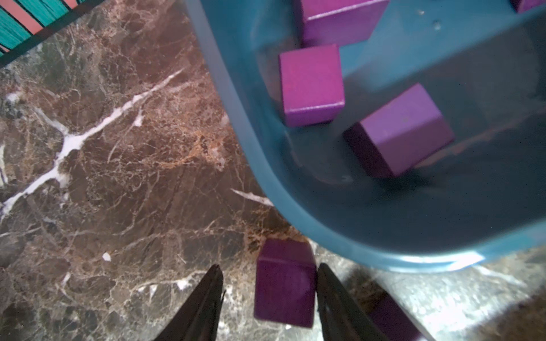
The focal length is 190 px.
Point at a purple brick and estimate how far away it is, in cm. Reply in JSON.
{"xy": [287, 268], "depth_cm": 8.7}
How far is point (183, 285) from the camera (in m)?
0.130
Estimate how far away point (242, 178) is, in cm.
12.8
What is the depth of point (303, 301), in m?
0.087
